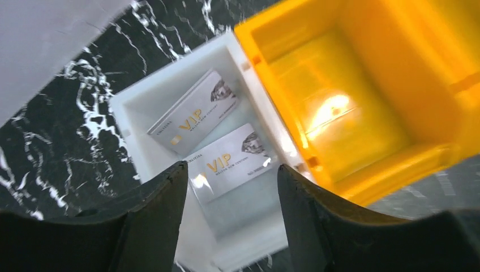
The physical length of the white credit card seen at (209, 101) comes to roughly 3.4 inches.
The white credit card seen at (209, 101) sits 9.5 inches from the camera.
